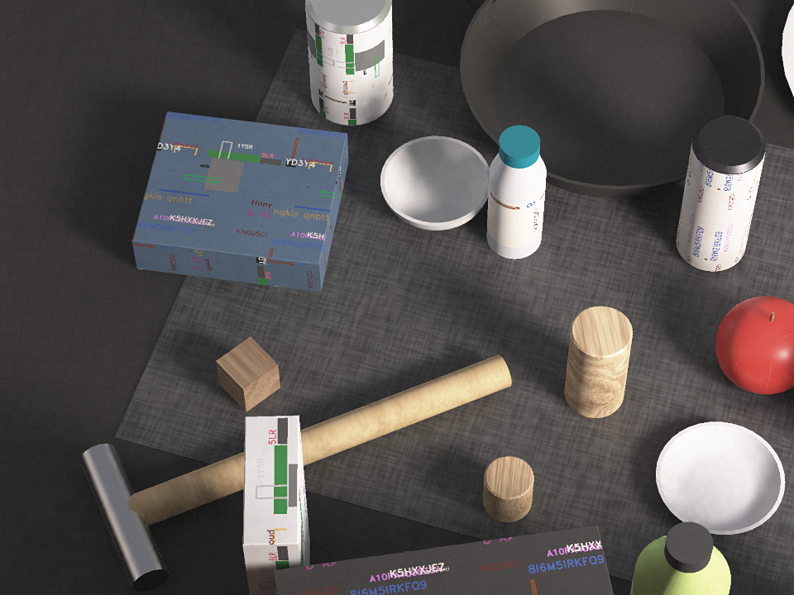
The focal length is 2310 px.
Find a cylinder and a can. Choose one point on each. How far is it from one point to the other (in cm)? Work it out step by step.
Cylinder: pixel (508, 488), depth ≈ 162.2 cm
Can: pixel (350, 59), depth ≈ 177.1 cm
Difference across the image ≈ 33.7 cm
Depth difference = 177.1 − 162.2 = 14.9 cm
Total distance = √(difference across the image² + depth difference²) = √(33.7² + 14.9²) = 36.8 cm
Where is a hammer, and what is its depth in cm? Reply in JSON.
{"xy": [227, 473], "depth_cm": 164.4}
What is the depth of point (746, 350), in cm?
165.9
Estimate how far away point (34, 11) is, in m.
1.92
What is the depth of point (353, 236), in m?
1.79
